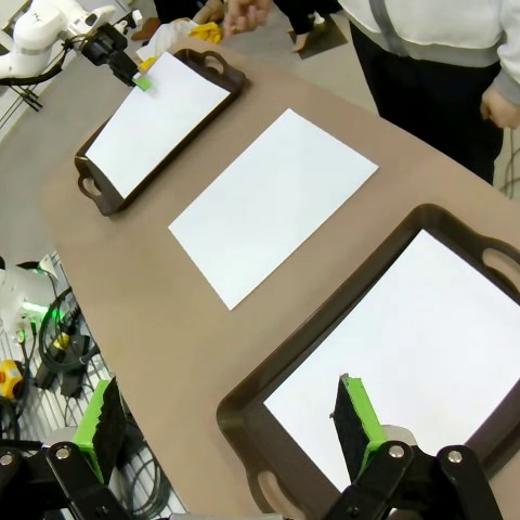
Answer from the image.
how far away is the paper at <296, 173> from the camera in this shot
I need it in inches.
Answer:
22.9 in.
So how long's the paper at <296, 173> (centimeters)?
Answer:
29.3 cm.
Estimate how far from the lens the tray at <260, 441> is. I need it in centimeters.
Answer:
45.8 cm.
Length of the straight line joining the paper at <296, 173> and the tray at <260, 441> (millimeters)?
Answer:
388 mm.
